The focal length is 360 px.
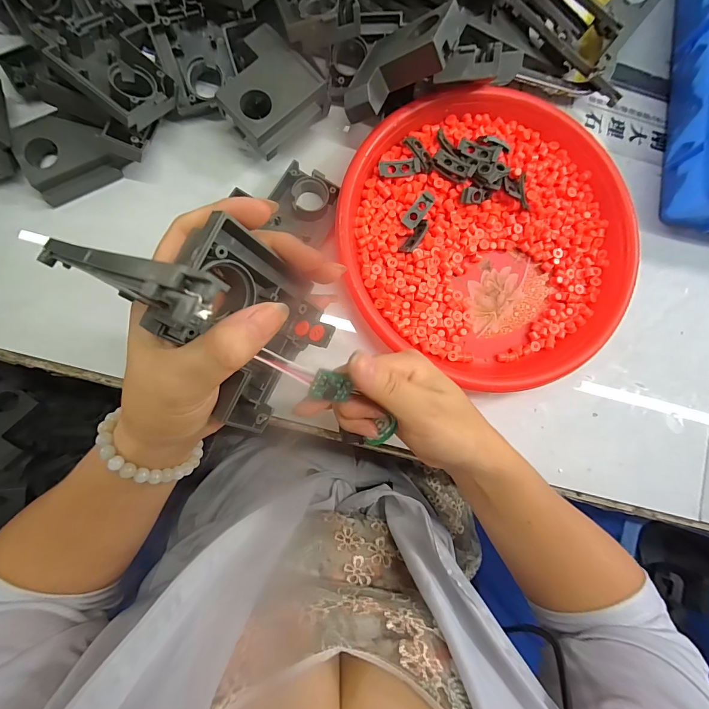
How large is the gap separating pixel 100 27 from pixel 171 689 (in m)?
0.426

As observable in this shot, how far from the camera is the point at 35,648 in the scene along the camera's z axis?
198 millimetres

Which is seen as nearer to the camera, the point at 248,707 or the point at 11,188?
the point at 248,707

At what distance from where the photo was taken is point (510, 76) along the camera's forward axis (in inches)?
11.81

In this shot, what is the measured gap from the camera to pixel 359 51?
11.62 inches

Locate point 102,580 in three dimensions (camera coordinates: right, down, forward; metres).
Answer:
(-0.172, 0.153, 0.240)

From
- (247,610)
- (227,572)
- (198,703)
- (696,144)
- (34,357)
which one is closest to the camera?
(198,703)

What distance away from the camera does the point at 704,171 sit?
0.304 metres

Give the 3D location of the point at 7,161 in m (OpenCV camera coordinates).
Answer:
(-0.270, -0.151, 0.262)

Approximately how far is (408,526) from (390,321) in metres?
0.180

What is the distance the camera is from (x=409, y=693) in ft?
0.618

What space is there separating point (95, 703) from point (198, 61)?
402 mm

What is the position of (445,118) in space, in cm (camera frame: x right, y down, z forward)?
(8.0, -21.1, 31.2)

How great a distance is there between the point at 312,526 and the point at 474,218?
30.5 centimetres

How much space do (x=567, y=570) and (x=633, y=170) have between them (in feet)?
1.227

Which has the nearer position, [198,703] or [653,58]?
[198,703]

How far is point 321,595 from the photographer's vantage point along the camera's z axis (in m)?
0.227

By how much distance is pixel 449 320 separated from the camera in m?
0.308

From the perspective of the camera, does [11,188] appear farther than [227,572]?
Yes

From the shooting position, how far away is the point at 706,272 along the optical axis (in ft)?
1.167

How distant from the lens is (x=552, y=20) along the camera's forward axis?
0.317 meters

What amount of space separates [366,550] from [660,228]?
1.350 feet

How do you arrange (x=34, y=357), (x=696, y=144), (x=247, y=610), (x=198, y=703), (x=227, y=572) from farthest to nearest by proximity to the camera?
(x=696, y=144) > (x=34, y=357) > (x=227, y=572) > (x=247, y=610) > (x=198, y=703)
